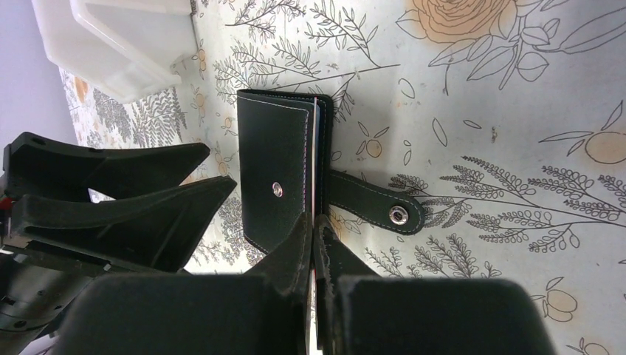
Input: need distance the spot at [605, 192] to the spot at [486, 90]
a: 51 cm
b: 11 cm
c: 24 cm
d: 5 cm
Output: d
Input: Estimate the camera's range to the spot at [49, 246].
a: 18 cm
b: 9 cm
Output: a
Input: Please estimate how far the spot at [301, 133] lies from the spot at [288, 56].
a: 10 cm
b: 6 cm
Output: b
